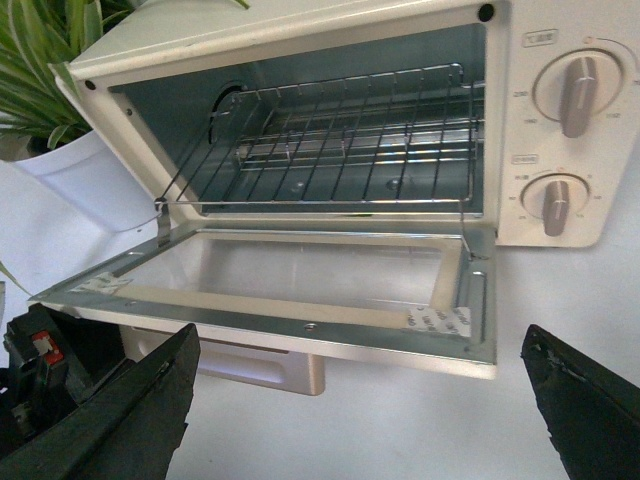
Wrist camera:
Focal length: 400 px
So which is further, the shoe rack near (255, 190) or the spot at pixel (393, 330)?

can't see any shoe rack

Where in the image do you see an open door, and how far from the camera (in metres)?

(300, 269), 0.365 metres

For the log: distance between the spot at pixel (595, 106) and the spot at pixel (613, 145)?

0.028 metres

